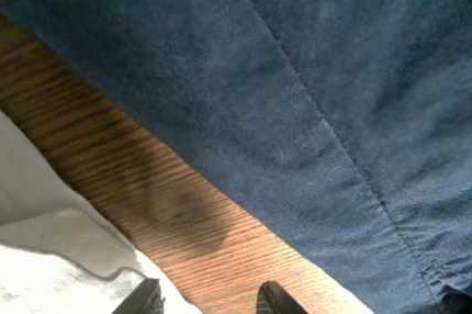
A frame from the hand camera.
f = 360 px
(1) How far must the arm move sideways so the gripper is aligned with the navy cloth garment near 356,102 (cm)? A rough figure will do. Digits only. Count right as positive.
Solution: 3
